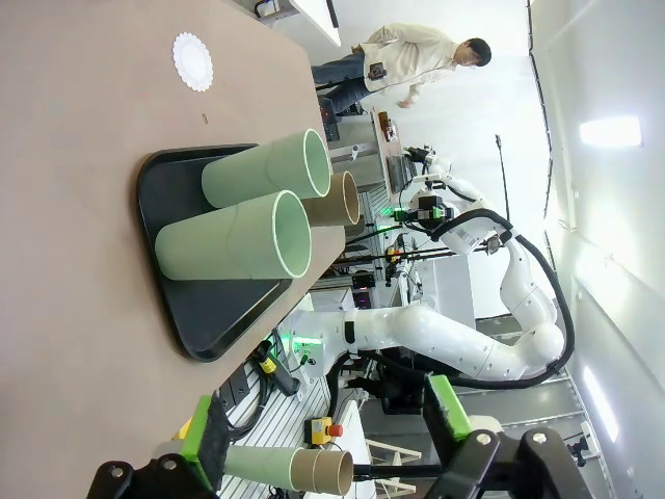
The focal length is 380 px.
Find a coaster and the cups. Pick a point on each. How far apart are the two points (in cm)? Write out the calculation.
Coaster: at (193, 61), depth ≈ 47.5 cm
Cups: at (254, 174), depth ≈ 44.7 cm
Offset across the image ≈ 21.0 cm
Depth offset = 47.5 - 44.7 = 2.8 cm
Distance = √(offset across the image² + depth offset²) = √(21.0² + 2.8²) = 21.2 cm
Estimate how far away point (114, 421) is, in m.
0.30
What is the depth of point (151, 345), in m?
0.37
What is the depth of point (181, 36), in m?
0.45
